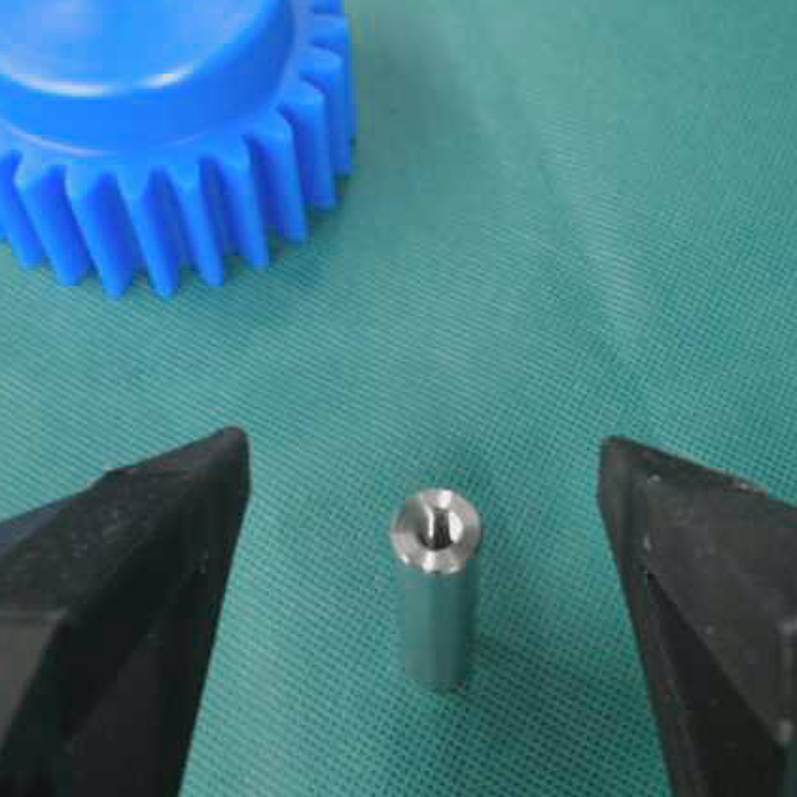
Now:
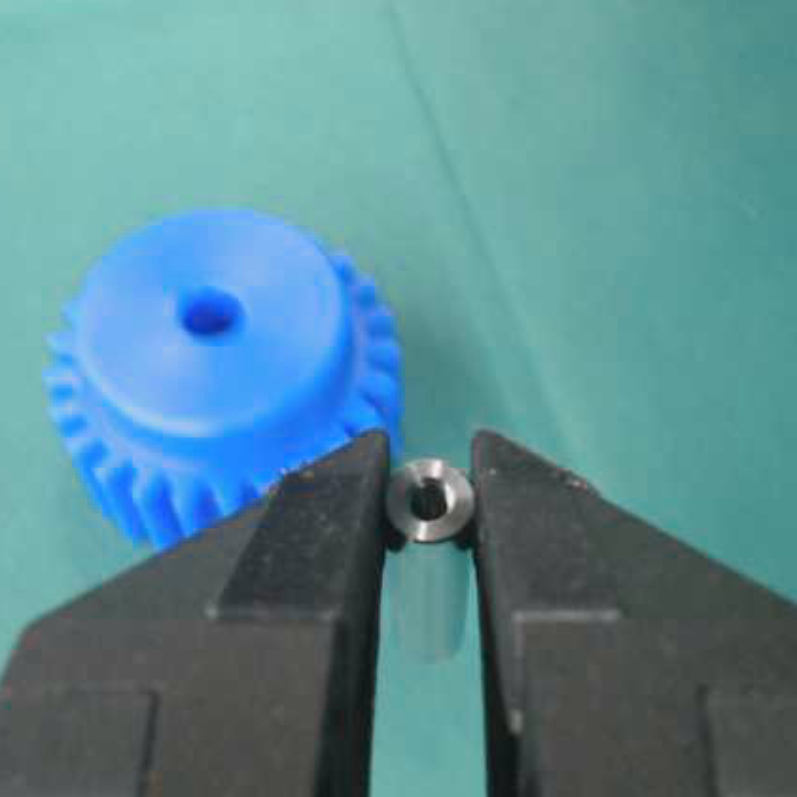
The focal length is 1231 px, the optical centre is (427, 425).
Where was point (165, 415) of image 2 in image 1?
[50, 78]
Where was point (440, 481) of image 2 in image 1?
moved
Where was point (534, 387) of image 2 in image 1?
[516, 105]
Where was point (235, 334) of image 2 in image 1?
out of view
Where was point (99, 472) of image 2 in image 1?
out of view
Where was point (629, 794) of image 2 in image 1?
on the gripper
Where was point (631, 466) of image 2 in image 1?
[630, 191]
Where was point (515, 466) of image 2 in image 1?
on the gripper
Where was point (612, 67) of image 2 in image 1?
out of view
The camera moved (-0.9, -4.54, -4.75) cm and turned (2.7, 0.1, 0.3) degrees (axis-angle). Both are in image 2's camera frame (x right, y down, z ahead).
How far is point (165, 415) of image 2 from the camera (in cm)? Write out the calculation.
Same point in image 1: (50, 78)
Lens distortion: small
Without the rotation = (50, 78) rotated by (-2.7, -0.1, -0.3) degrees = (51, 142)
Disparity in y = 142 - 415 = -273 px
Pixels from centre = 142 - 425 = -283 px
Depth = (focal length * move down - pixels from centre * move ahead) / disparity = (1231 * (-4.54) - (-283) * (-4.75)) / (-273) = (-5588.74 - 1344.25) / (-273) = -6932.99 / (-273) = 25.4 cm
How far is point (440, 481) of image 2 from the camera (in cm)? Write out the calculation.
Same point in image 1: it moved, so can't triangulate
Estimated depth: about 14.2 cm
